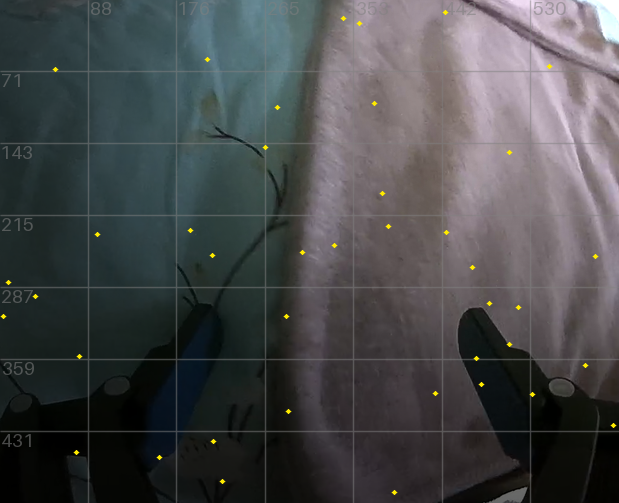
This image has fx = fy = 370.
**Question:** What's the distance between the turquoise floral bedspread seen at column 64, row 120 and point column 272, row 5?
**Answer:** 146 mm

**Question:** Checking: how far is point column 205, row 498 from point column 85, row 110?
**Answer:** 168 mm

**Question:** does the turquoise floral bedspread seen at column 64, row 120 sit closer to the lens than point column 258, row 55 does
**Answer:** yes

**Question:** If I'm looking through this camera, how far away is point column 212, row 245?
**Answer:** 136 mm

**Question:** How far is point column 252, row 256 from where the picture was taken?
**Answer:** 137 mm

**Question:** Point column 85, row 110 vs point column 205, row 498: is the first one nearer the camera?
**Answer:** no

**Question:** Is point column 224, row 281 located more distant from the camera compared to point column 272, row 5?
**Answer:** no

